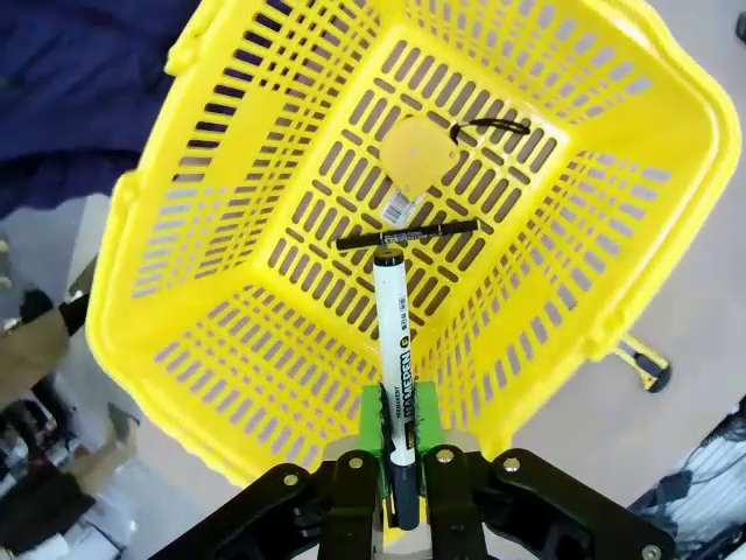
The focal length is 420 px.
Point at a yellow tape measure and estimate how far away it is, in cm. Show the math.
Pixel: (419, 152)
Edge pixels: (391, 179), (442, 128)
Size in the image = √((442 − 391)² + (179 − 128)²) = 72 px
True size ≈ 5.9 cm
Distance from the camera = focal length × true size / size in the image = 420 × 5.9 / 72 = 34.4 cm
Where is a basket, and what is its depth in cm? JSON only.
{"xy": [606, 233], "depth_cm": 20.7}
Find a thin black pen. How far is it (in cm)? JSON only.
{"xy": [409, 233], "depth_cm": 36.3}
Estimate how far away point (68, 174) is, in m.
0.410
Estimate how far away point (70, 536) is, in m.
2.333
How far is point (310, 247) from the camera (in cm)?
40.0
